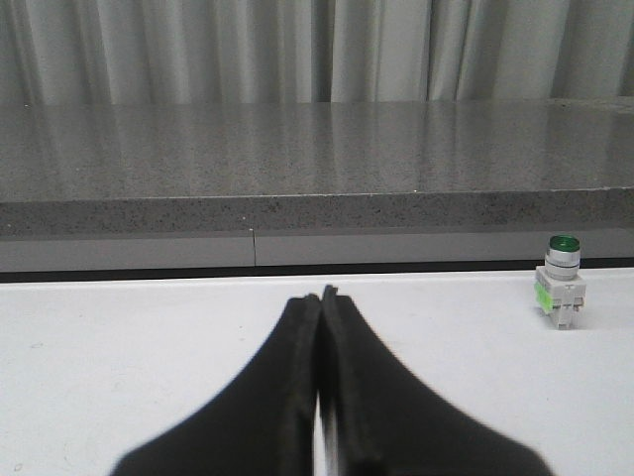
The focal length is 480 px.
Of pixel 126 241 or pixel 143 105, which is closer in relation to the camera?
pixel 126 241

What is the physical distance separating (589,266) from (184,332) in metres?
0.44

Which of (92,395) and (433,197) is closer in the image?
(92,395)

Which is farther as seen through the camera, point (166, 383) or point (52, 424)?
point (166, 383)

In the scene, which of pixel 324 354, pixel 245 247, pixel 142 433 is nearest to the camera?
pixel 324 354

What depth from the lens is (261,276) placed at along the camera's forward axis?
56.6 cm

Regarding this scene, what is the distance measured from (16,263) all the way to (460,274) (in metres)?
0.49

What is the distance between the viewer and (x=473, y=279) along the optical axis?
1.746 ft

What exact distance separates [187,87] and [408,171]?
0.69 m

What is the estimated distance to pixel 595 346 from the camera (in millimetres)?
418

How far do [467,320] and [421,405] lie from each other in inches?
16.33

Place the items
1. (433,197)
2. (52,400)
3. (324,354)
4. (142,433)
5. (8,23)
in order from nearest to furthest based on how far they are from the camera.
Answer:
(324,354), (142,433), (52,400), (433,197), (8,23)

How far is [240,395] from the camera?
74mm

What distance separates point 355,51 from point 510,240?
692 millimetres

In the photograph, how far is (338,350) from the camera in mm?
89

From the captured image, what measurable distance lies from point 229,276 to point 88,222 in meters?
0.16

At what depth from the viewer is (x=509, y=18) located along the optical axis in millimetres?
1105

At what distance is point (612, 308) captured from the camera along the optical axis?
0.47m

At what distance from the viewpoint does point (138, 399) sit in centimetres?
37.3

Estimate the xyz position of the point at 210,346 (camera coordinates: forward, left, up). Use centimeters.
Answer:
(43.1, 9.5, -11.5)

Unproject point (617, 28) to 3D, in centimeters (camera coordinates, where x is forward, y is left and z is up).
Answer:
(111.0, -68.1, 42.6)

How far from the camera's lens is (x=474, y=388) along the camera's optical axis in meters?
0.38

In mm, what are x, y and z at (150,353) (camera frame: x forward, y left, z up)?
(424, 146, -119)
